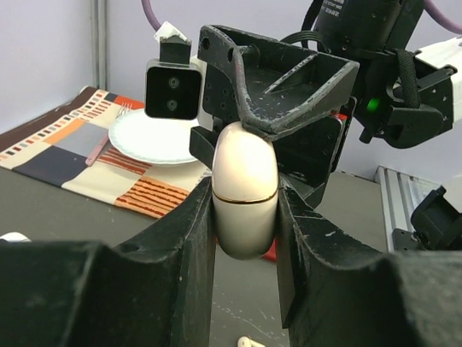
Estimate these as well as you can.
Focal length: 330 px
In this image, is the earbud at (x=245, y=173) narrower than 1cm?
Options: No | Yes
No
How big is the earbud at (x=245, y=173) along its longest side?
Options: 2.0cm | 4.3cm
4.3cm
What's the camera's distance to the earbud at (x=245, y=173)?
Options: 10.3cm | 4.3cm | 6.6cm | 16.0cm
10.3cm
